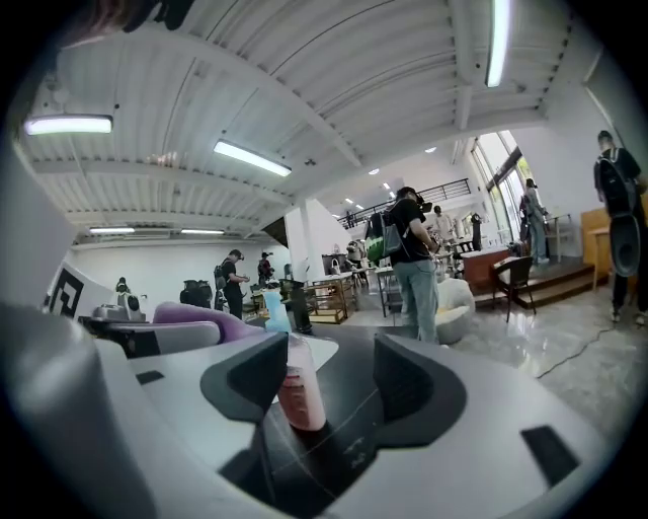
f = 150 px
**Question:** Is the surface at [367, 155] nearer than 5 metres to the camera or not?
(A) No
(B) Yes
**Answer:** B

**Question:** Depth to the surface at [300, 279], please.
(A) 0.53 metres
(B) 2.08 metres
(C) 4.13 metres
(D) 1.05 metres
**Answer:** C

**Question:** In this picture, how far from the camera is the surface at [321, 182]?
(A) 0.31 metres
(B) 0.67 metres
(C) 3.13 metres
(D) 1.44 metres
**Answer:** C

